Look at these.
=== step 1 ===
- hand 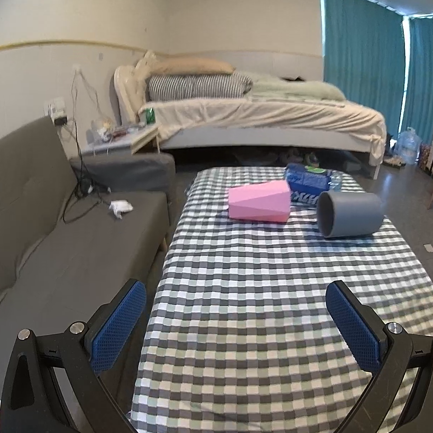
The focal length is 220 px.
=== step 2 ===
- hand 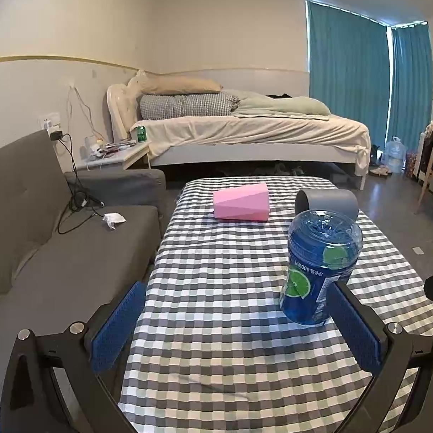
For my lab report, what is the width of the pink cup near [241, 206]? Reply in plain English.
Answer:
About 5.8 centimeters across.
